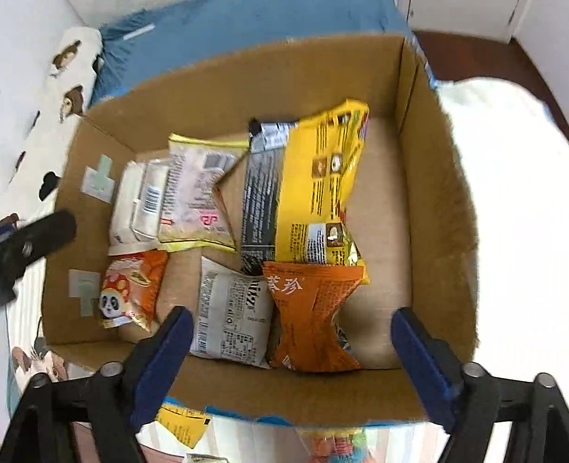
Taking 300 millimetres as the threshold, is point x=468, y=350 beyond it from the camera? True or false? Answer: False.
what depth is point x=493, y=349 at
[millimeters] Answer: ~187 millimetres.
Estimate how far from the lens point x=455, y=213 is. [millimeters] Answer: ~144 millimetres.
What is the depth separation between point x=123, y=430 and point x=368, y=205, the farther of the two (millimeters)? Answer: ~199 millimetres.
